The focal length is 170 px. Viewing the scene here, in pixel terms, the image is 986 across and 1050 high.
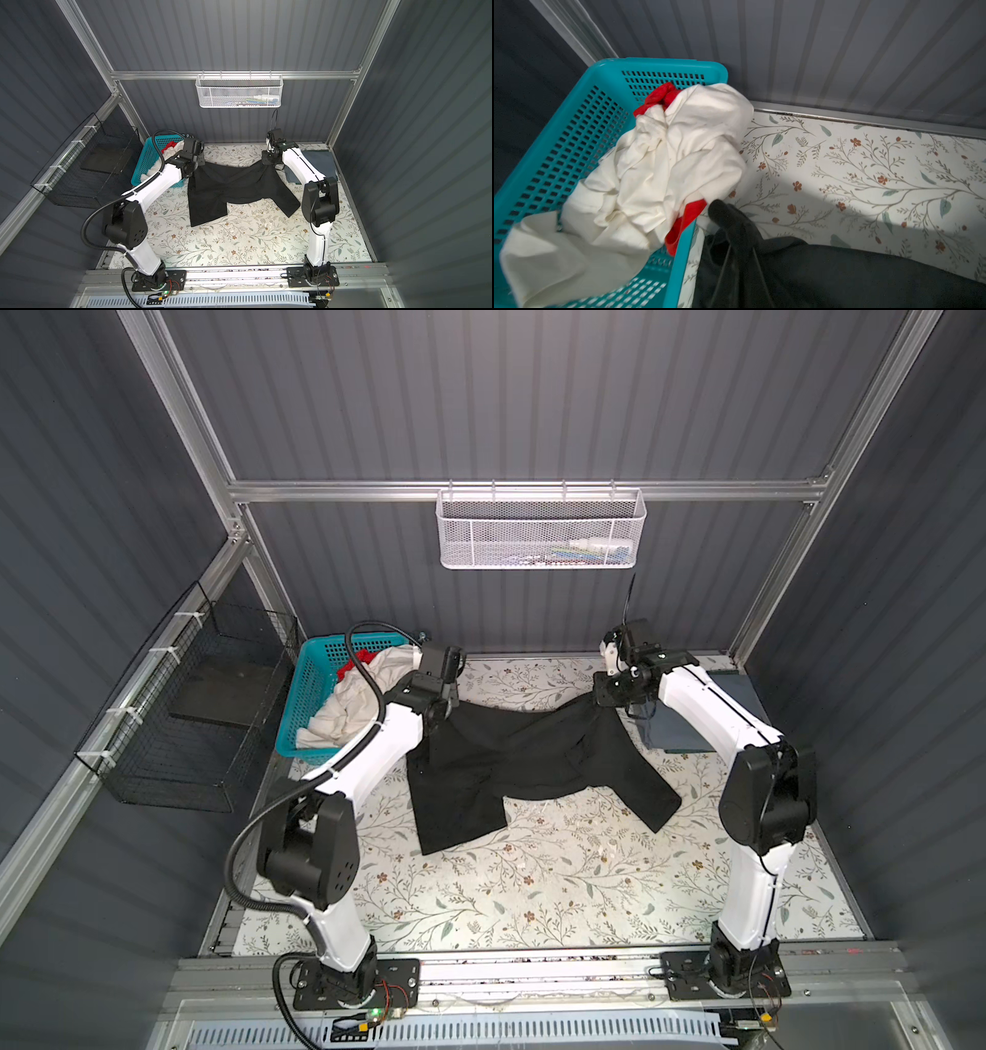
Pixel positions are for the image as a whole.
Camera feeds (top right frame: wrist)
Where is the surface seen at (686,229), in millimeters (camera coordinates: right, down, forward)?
(-58, 76, 187)

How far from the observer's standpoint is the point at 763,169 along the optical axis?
323 millimetres

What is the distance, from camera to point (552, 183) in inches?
10.24

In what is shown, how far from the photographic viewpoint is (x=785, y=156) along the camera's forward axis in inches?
13.05

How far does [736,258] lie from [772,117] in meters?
0.324

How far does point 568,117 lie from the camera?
0.279m

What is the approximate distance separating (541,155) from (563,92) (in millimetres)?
159

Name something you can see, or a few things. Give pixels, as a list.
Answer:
- black t-shirt (839, 280)

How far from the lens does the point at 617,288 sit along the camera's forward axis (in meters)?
0.211

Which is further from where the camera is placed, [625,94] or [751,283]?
[625,94]

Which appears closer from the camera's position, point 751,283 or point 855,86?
point 751,283

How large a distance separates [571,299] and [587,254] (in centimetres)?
6.1

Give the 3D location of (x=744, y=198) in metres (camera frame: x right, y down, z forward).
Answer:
(0.008, 0.072, 0.303)

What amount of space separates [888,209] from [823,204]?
0.333 ft

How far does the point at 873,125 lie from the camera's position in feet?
1.155

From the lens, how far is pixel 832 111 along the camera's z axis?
0.382m

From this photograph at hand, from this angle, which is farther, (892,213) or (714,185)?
(892,213)

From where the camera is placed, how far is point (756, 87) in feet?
1.287
